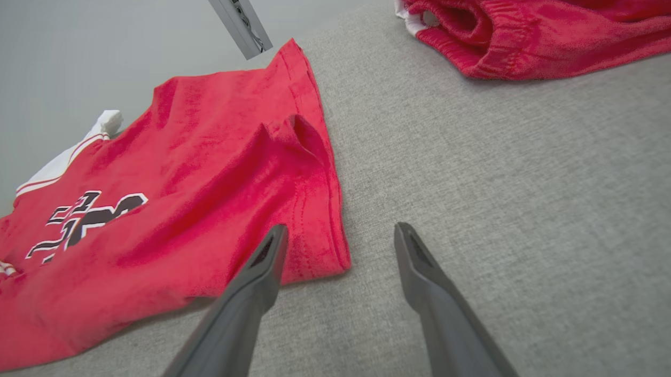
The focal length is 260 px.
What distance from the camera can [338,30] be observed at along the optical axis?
274 mm

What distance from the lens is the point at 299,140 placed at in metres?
0.13

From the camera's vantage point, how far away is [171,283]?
0.395ft

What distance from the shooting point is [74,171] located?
0.878ft

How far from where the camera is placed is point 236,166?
0.442 ft

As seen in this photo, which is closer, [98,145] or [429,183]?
[429,183]

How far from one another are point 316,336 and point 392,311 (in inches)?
1.27

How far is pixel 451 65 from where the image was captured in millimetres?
169

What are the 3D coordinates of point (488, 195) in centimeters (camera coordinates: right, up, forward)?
(6.6, -0.3, 11.2)

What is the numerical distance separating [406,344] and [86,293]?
0.549 feet

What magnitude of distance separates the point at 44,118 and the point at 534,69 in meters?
0.92

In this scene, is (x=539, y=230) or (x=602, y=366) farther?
(x=539, y=230)

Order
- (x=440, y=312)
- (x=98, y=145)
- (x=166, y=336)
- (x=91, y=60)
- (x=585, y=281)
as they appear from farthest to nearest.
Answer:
(x=91, y=60)
(x=98, y=145)
(x=166, y=336)
(x=585, y=281)
(x=440, y=312)

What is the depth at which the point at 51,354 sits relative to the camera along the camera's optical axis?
0.13 m

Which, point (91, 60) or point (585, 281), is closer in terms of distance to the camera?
point (585, 281)

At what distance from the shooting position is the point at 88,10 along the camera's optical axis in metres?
0.49

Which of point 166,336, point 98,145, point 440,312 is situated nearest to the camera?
point 440,312

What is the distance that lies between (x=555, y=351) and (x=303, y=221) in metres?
0.10

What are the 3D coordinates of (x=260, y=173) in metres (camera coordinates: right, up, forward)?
(-0.039, 0.008, 0.140)

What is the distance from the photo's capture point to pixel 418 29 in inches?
7.77

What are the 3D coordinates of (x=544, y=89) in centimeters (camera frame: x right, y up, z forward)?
(10.7, 5.1, 13.5)

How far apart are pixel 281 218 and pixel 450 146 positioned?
91mm

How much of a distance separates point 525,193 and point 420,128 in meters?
0.06
